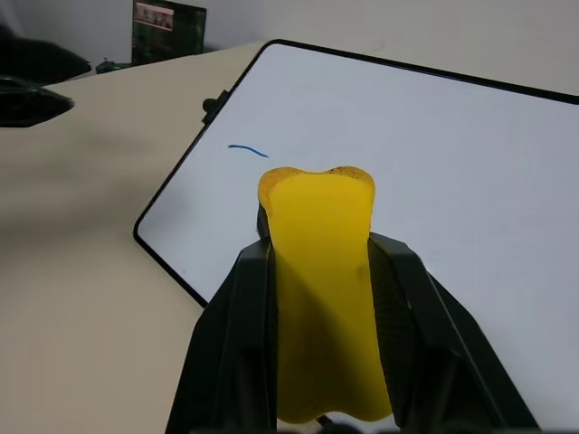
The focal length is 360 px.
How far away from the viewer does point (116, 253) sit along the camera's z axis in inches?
10.75

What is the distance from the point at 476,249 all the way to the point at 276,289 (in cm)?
12.9

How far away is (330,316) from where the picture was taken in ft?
0.29

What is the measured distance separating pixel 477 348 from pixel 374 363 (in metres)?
0.03

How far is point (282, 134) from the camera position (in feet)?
0.82

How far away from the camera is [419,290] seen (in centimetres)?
7.0

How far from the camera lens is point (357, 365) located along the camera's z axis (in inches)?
3.42

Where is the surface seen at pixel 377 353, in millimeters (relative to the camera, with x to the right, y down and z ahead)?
(23, 33, 87)

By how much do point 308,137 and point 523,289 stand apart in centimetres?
14.9

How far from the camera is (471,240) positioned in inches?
6.98

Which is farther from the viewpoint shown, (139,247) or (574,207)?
(139,247)

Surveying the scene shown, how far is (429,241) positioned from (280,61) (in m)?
0.18

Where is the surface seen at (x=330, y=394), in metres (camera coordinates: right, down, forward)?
(0.011, 0.043, 0.086)

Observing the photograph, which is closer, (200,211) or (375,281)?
(375,281)

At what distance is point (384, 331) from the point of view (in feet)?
0.27

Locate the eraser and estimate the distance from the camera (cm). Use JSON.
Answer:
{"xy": [323, 298], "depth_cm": 9.0}

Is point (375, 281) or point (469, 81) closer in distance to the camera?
point (375, 281)

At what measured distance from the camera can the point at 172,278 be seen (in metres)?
0.25

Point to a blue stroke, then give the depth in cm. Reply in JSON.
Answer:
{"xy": [253, 150], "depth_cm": 25.6}
